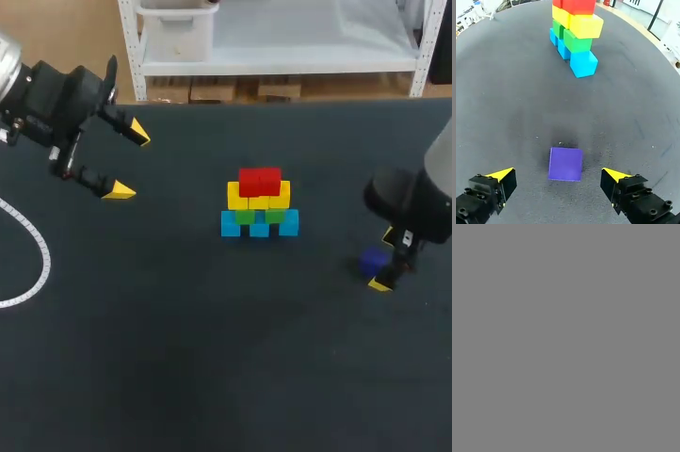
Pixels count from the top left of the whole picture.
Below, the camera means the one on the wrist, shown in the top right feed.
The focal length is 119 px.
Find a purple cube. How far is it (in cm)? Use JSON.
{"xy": [565, 164], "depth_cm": 10.2}
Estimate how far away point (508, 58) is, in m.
0.18
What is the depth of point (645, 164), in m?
0.13
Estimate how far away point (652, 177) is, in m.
0.12
